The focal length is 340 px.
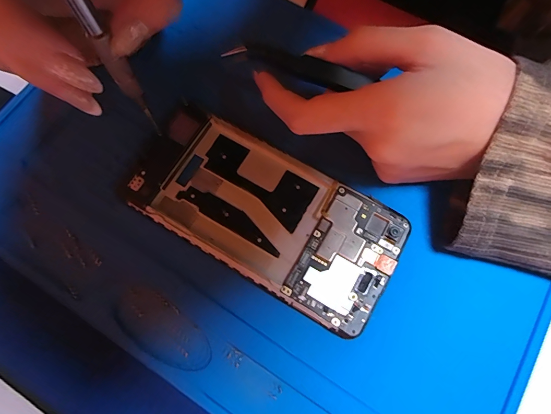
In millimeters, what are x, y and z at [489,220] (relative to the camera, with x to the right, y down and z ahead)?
(102, 7, 161)

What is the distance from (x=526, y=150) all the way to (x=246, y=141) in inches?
5.43

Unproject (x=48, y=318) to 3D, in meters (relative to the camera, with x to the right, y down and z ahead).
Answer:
(-0.113, 0.055, 0.169)

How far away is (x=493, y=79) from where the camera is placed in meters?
0.151

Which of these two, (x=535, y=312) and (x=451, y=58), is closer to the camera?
(x=451, y=58)

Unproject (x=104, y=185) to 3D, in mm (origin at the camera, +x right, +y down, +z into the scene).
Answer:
(-97, -12, 191)

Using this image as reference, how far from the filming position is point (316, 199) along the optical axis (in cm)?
18.7

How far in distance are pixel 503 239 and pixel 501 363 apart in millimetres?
61

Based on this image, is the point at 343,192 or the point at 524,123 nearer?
the point at 524,123

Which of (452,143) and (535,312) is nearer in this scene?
(452,143)

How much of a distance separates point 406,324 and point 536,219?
8.2 centimetres

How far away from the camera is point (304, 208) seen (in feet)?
0.610

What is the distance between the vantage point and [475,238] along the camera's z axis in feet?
0.536

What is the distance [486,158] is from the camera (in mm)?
156

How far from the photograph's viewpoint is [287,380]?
0.535 ft

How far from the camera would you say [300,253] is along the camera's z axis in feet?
0.584

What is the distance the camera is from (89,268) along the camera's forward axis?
0.583 feet

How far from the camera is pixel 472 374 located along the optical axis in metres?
0.168

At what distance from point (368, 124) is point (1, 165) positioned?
205 mm

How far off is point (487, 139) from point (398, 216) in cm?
5.5

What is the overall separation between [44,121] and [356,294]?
0.669ft
